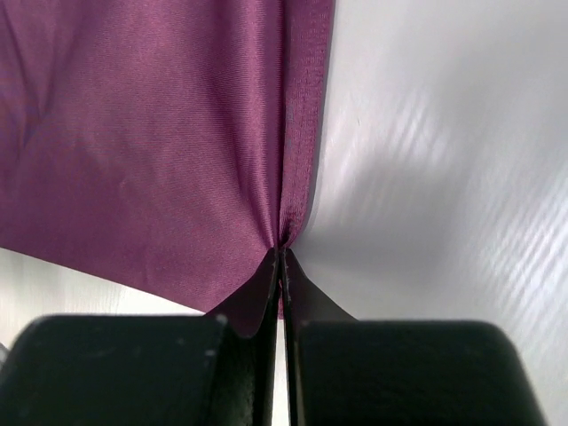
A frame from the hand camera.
Find the depth of point x=127, y=102. (Unit: cm) A rough figure will do.
17
Tell me how far into the scene point x=409, y=285 sits, measured from the camera. (Unit: cm) A rough figure will do.
13
Compute the depth of point x=492, y=153 in camera coordinates. (Unit: cm) A rough figure will do.
11
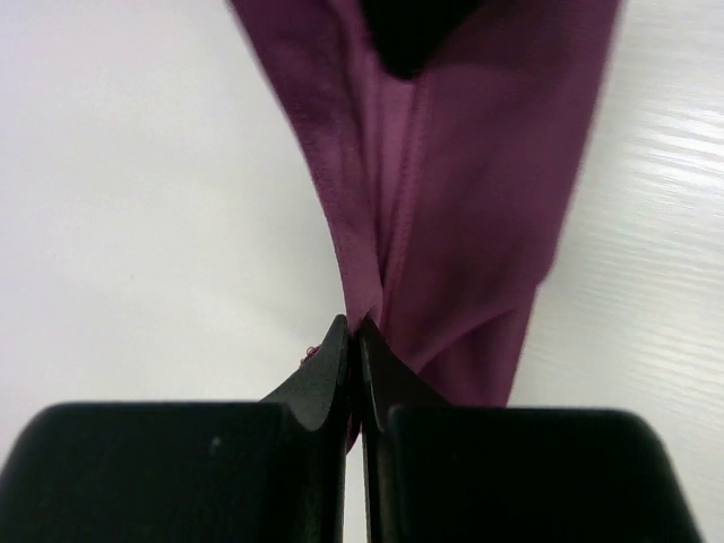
Find the depth of point x=457, y=98. (Unit: cm) A rough figure will do.
16
Tell me how far into the scene point x=352, y=248 sits, measured from the camera. (Unit: cm) A rough figure will do.
17
Compute the depth of point x=140, y=173 in camera coordinates. (Unit: cm) A rough figure will do.
26
